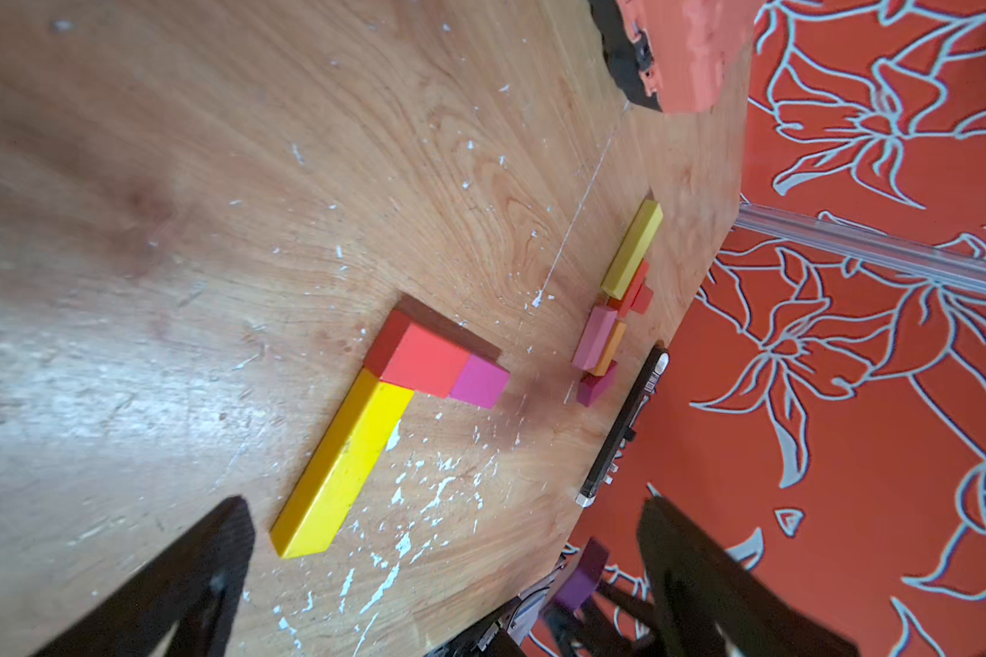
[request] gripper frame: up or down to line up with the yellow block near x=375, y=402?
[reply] down
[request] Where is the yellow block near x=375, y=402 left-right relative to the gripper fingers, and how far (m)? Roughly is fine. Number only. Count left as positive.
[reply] 0.03
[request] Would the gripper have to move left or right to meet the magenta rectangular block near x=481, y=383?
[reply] right
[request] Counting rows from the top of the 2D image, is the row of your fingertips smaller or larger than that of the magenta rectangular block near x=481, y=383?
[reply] Larger
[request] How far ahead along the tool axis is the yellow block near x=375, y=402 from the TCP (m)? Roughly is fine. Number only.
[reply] 0.08
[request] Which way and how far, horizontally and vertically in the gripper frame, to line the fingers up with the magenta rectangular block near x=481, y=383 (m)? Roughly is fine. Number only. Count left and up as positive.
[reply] -0.03, -0.08
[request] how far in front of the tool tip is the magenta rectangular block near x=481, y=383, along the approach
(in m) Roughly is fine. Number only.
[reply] 0.14
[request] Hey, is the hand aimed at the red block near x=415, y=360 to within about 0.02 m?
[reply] No
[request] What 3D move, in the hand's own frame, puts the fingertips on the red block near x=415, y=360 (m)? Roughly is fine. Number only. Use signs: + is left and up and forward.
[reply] 0.01, -0.03, 0.10
